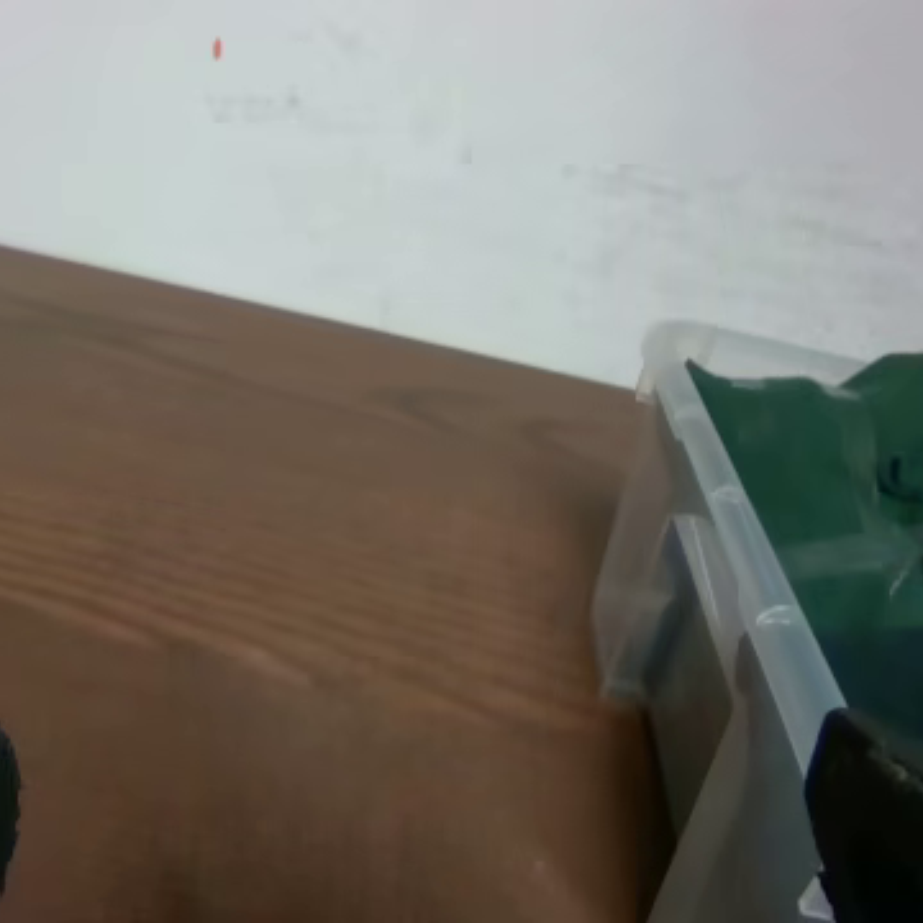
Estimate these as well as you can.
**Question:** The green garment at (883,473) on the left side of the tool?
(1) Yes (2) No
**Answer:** (2) No

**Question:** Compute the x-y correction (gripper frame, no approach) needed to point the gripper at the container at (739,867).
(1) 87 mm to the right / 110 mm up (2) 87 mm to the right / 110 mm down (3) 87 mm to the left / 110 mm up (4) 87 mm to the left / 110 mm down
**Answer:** (2) 87 mm to the right / 110 mm down

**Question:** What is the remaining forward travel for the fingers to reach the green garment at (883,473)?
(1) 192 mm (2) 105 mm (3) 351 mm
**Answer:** (1) 192 mm

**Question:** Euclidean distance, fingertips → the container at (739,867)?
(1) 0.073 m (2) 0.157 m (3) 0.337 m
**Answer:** (2) 0.157 m

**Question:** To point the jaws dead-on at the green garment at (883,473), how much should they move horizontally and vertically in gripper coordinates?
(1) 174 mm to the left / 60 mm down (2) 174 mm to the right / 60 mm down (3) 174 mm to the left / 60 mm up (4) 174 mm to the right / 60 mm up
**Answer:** (2) 174 mm to the right / 60 mm down

